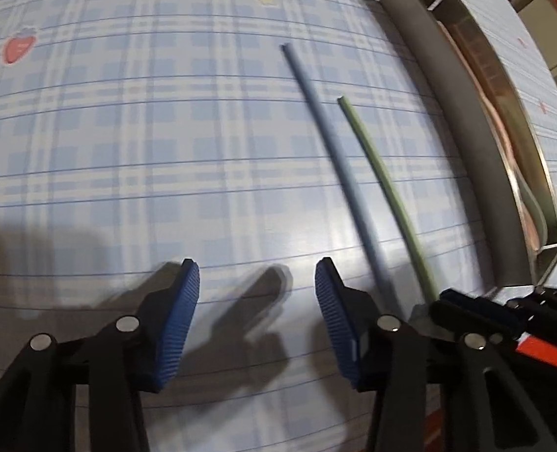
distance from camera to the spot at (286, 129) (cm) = 15.8
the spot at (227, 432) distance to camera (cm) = 12.5
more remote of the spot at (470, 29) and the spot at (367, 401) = spot at (470, 29)
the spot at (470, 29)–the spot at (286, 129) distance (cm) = 23.8
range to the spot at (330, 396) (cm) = 14.4
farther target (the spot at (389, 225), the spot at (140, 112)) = spot at (389, 225)
